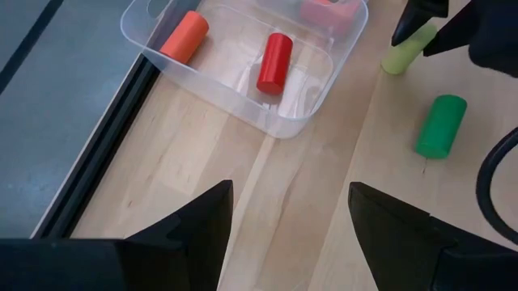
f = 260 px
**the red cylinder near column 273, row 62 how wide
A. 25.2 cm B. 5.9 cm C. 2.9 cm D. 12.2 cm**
C

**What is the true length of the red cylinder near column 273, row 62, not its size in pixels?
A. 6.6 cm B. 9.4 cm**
A

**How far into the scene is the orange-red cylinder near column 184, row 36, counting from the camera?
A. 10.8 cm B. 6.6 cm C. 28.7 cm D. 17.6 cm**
C

